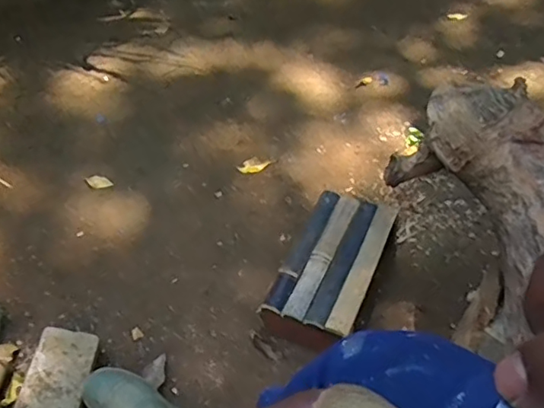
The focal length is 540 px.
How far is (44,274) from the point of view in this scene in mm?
1279

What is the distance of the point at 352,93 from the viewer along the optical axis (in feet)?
5.779

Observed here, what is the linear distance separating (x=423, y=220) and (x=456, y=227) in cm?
8.0

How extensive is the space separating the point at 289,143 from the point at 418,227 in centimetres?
47.1

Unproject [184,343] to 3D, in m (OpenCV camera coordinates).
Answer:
(-0.186, 0.296, 1.151)

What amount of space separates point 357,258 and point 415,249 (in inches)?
8.07

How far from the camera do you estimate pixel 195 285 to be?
4.104 ft

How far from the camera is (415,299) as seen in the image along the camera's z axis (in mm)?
1190

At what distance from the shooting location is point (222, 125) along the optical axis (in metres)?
1.653

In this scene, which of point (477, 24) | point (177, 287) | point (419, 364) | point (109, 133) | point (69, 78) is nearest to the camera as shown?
point (419, 364)

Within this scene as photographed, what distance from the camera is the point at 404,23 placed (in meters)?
2.067

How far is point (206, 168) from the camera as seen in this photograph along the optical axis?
1.527 meters

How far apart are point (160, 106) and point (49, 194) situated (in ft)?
1.518

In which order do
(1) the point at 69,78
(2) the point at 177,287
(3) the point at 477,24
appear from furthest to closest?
(3) the point at 477,24 > (1) the point at 69,78 > (2) the point at 177,287

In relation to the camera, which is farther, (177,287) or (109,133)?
(109,133)

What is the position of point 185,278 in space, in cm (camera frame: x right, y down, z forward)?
(-20.2, 17.5, 126.5)

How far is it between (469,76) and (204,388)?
1304 millimetres

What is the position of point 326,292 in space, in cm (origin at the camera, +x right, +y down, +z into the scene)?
(10.8, 17.8, 108.8)

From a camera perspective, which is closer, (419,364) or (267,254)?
(419,364)

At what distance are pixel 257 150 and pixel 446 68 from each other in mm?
732

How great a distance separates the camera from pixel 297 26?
6.950 feet

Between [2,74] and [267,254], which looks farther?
[2,74]

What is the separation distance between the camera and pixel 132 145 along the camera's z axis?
160.3 centimetres
